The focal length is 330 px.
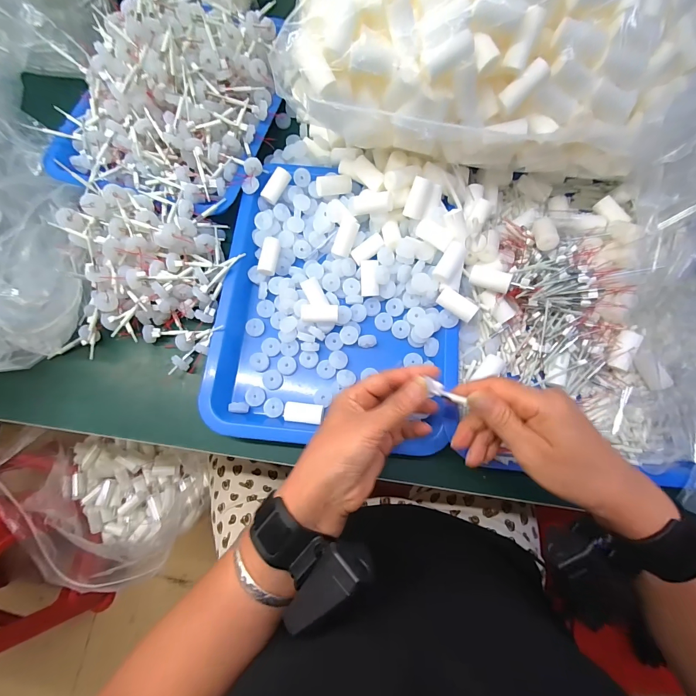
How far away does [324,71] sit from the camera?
0.281 m

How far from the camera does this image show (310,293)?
380mm

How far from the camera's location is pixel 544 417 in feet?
0.767

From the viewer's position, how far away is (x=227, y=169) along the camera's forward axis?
39.7cm

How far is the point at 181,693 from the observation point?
0.219m

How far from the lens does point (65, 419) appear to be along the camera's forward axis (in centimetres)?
36.8

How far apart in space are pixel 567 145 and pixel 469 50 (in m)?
0.155

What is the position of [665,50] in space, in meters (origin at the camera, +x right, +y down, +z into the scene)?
(0.266, -0.250, 0.280)

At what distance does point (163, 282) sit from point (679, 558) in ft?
1.599

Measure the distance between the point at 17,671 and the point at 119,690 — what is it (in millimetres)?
1610

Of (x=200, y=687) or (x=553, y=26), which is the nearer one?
(x=200, y=687)

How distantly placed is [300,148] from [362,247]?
0.533ft

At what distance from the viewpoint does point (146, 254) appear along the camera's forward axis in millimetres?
363

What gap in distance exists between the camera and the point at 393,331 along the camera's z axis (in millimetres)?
383

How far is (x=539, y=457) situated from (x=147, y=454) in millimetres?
713

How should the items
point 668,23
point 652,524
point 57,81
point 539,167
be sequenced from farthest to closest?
point 57,81 → point 539,167 → point 668,23 → point 652,524

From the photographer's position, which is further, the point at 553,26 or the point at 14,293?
the point at 14,293

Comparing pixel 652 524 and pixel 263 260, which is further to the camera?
pixel 263 260

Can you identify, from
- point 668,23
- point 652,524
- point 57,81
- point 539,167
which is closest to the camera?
point 652,524

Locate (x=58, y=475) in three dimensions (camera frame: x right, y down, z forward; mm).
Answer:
(-544, 240, 627)

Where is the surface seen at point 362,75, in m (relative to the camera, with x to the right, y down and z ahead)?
(0.013, -0.238, 0.292)

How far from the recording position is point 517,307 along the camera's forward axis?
376 mm

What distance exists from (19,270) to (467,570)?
0.576m
